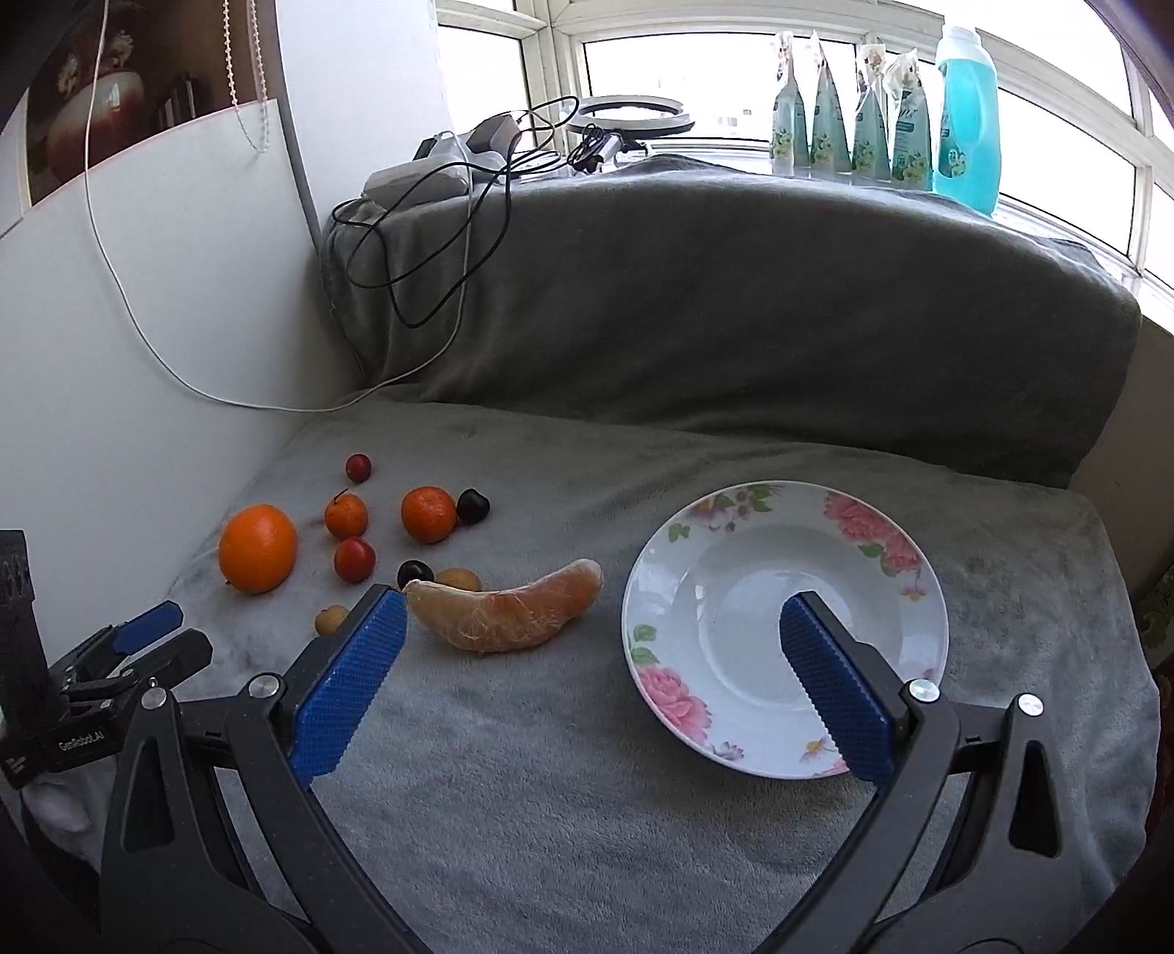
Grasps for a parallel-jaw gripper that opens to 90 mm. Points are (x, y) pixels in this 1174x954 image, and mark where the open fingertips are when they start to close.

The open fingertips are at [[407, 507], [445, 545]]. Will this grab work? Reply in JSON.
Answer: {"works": true}

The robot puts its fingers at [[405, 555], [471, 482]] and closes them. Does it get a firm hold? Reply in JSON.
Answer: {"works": true}

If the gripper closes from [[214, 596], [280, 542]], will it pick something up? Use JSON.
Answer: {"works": false, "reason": "finger_hits_object"}

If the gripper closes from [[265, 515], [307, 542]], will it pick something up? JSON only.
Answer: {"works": false, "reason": "slips"}

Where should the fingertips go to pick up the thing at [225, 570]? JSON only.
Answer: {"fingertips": [[225, 587], [296, 517]]}

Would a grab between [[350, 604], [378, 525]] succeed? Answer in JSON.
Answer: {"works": true}

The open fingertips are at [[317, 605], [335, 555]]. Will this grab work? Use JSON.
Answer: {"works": false, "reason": "slips"}

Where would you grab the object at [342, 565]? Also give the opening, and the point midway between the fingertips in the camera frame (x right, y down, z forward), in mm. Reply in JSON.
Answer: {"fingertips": [[329, 584], [384, 541]], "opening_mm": 54, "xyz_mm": [-169, 72, 293]}

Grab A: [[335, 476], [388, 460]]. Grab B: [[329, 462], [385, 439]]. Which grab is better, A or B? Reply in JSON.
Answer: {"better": "A", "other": "misses"}

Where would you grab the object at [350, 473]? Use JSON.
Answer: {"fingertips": [[331, 483], [391, 460]]}

